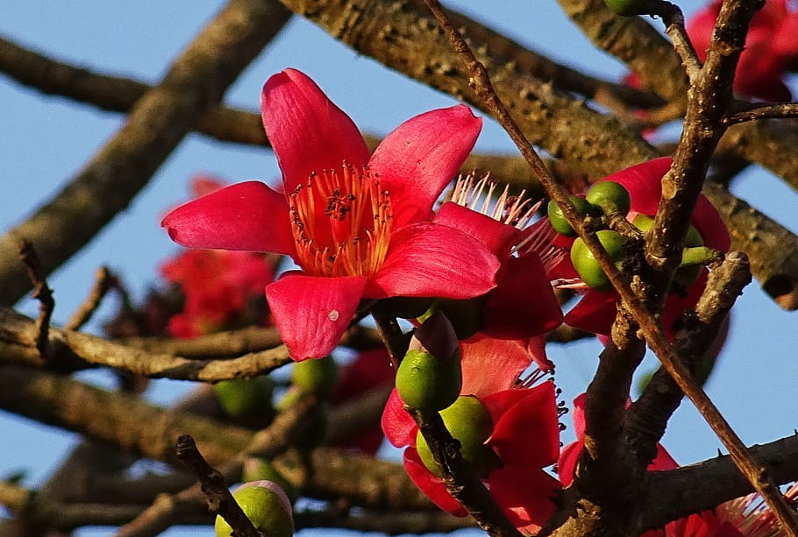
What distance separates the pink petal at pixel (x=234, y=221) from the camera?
62.5 cm
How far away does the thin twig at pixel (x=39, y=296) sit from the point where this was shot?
78.6 cm
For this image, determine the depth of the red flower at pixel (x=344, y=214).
65.9 cm
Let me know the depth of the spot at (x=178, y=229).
61.5 cm
